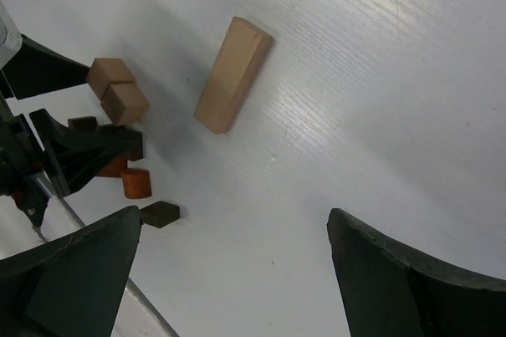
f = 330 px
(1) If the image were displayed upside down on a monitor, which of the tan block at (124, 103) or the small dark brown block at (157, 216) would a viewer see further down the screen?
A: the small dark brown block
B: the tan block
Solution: B
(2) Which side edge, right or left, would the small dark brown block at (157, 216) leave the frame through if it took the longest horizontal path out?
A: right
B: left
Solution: A
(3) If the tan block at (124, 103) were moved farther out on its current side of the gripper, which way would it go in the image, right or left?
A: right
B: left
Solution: B
